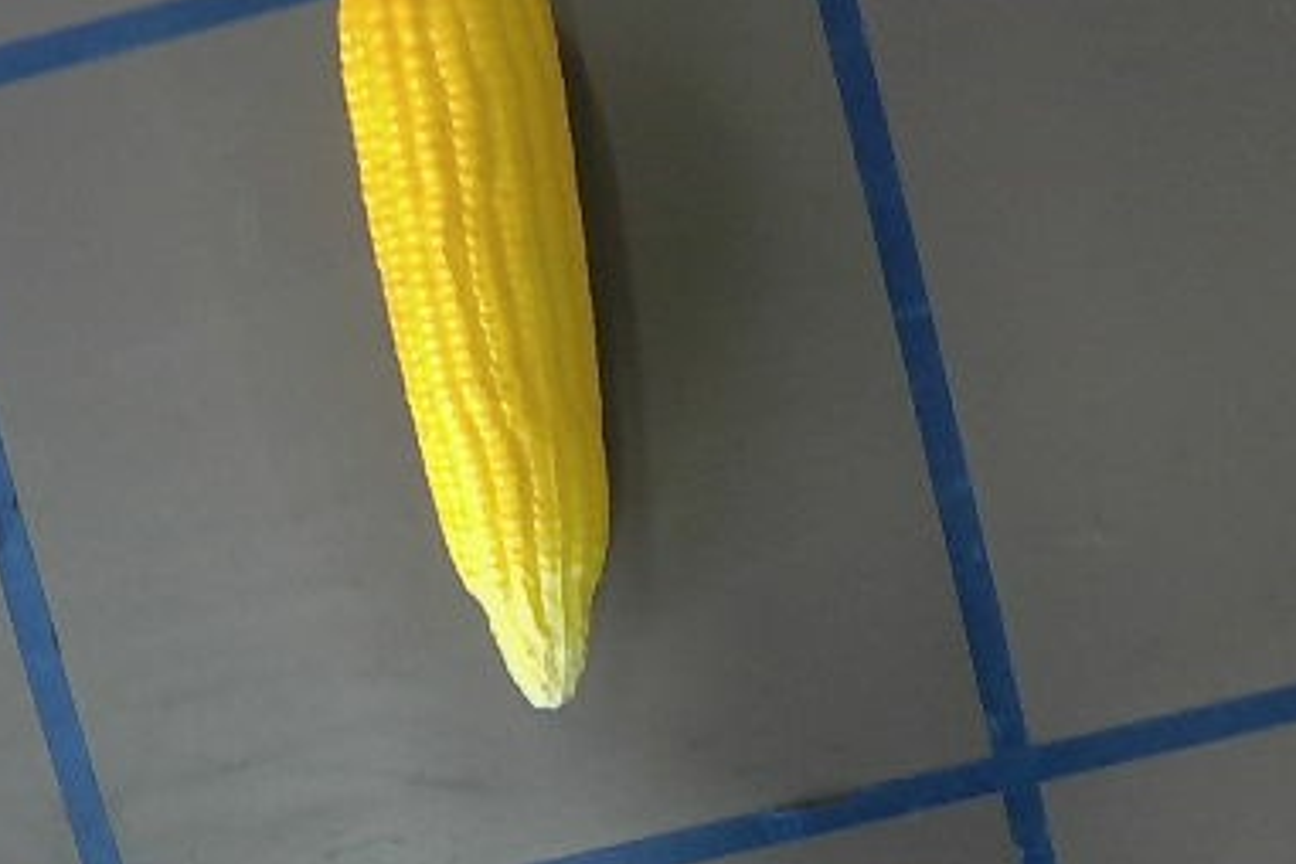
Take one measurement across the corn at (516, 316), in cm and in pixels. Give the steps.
Physical size ≈ 4.8 cm
Edges: (393, 337), (591, 304)
Size in the image = √((591 - 393)² + (337 - 304)²) = 201 px
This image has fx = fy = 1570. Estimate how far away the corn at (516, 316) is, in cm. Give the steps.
Depth = focal length × physical size / size in the image = 1570 × 4.8 / 201 = 37.5 cm
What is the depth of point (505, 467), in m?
0.366
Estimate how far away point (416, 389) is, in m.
0.372
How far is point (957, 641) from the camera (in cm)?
40.8
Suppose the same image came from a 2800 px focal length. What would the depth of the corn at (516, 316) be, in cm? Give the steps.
Depth = focal length × physical size / size in the image = 2800 × 4.8 / 201 = 66.9 cm
